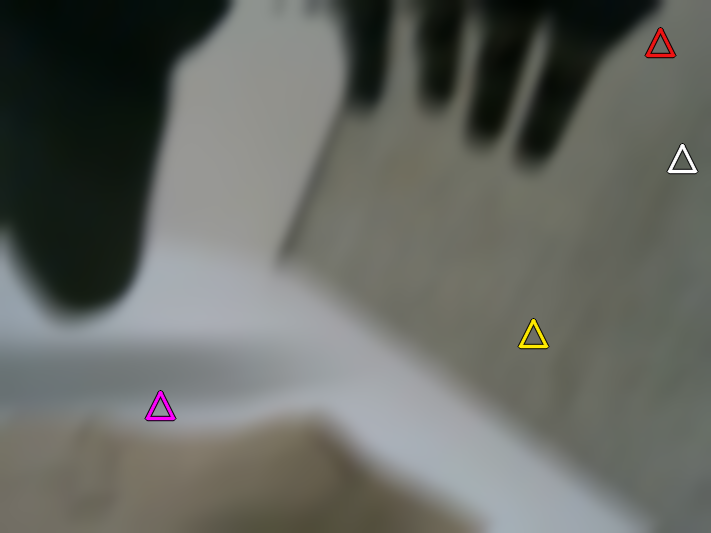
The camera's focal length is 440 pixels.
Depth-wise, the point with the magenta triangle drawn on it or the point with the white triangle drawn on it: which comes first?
The point with the magenta triangle drawn on it is in front.

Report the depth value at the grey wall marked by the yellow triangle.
About 61.8 centimetres.

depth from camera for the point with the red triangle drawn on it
55.9 centimetres.

